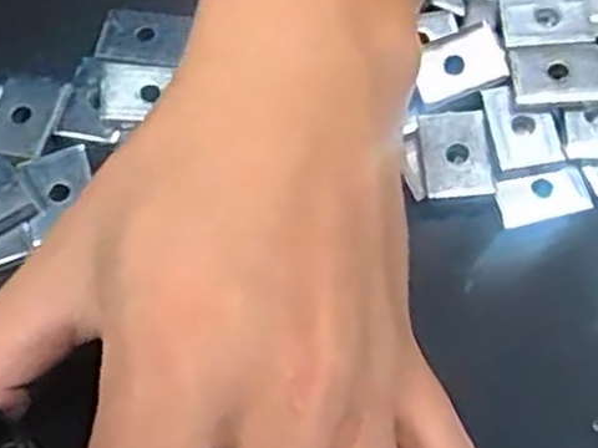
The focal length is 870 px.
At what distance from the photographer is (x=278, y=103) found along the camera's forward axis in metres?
0.20

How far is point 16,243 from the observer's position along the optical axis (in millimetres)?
261

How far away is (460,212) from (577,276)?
0.04 meters

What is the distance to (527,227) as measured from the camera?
0.24 metres

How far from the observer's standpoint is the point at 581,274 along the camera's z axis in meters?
0.24

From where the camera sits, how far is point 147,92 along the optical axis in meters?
0.27

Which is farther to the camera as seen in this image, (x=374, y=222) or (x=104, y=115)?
(x=104, y=115)

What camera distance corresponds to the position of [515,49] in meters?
0.26

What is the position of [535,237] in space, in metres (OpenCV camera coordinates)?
(0.068, 0.004, 0.243)

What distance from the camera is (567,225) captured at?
242 millimetres

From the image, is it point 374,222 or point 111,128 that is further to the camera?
point 111,128

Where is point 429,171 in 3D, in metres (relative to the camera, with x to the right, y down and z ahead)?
(0.038, -0.015, 0.247)

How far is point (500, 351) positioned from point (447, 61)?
0.289ft

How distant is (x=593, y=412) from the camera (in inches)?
8.76

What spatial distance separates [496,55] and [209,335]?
13.5 centimetres

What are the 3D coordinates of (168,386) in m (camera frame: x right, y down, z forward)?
(-0.023, 0.030, 0.167)

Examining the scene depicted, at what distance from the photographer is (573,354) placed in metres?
0.23

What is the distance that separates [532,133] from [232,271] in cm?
11.5

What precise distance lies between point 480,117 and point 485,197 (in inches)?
0.96

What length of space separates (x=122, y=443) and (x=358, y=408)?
0.05 metres
